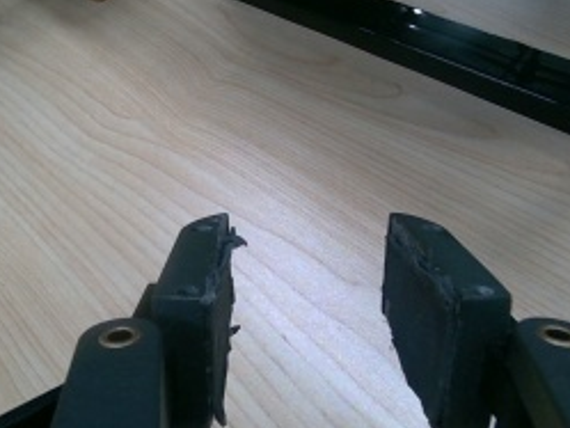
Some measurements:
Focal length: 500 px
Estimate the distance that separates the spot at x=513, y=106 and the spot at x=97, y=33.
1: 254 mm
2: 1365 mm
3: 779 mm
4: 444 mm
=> 1
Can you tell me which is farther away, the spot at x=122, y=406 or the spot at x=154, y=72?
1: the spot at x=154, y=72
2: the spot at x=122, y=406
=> 1
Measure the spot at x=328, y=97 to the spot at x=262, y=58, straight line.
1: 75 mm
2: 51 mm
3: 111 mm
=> 2
